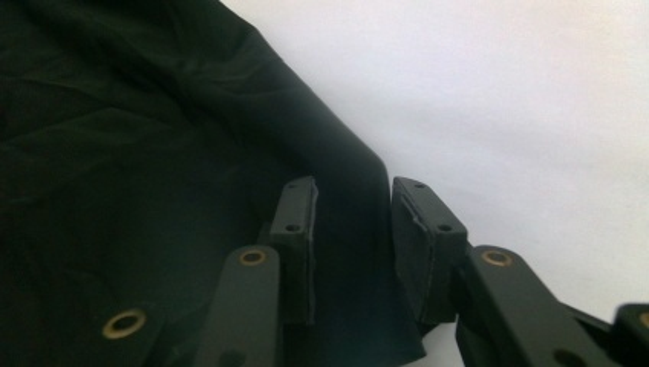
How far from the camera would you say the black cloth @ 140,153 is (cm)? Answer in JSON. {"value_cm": 15.9}
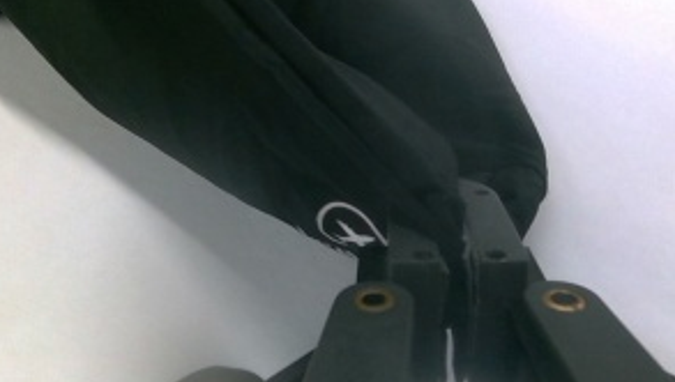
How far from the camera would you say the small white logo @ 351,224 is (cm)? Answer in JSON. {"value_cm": 11.8}
